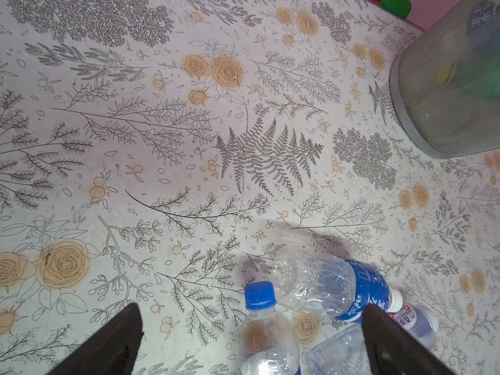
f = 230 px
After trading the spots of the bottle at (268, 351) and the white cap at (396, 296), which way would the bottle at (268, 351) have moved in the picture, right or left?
right
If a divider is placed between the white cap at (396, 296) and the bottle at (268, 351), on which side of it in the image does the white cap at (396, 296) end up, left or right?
right
